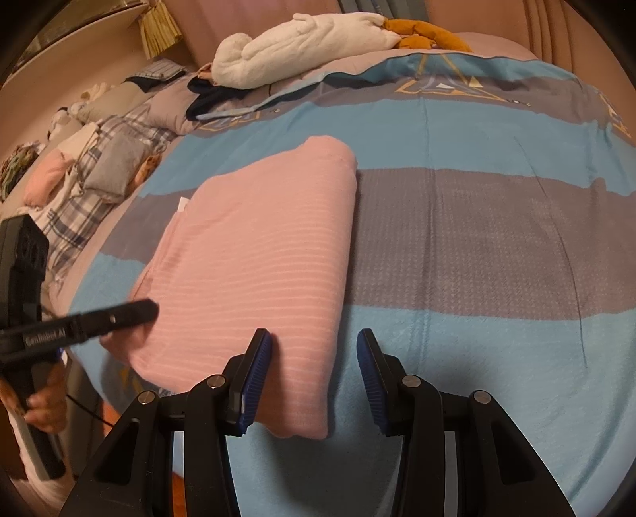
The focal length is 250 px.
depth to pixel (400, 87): 39.0 cm
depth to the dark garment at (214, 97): 59.0 cm
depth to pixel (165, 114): 68.3 cm
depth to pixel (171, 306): 16.3 cm
